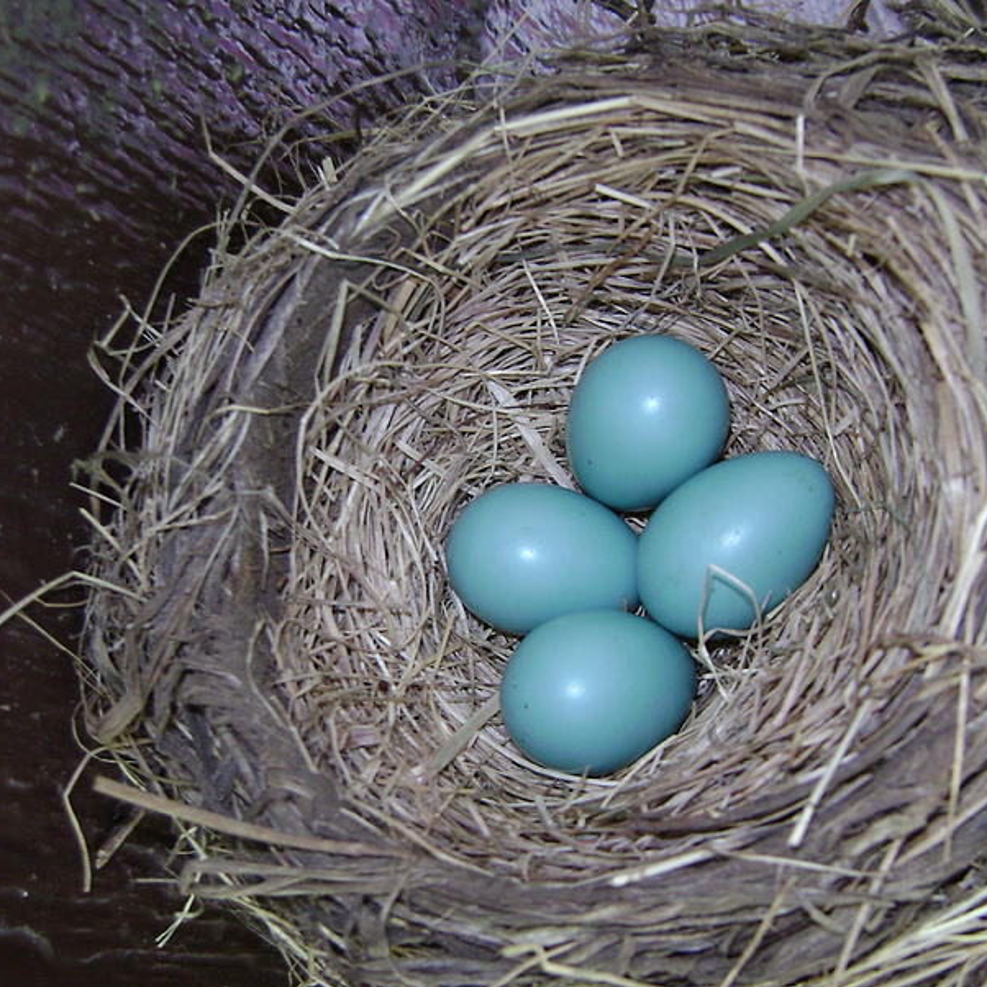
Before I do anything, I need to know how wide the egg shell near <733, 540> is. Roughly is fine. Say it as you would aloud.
two centimetres
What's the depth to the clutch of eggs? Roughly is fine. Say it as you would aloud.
twenty-one centimetres
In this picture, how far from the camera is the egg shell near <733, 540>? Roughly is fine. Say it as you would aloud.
twenty centimetres
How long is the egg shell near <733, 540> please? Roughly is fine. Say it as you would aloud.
three centimetres
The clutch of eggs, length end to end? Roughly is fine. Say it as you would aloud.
five centimetres
